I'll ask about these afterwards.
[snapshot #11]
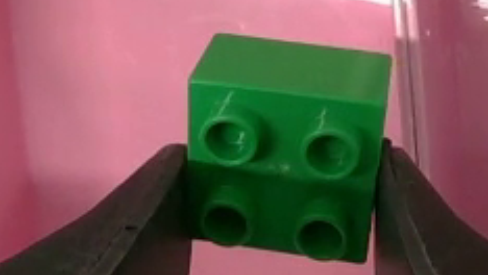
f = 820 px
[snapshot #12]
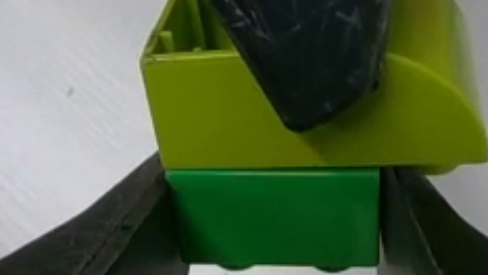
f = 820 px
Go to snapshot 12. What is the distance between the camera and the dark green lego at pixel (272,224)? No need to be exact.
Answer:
approx. 13cm
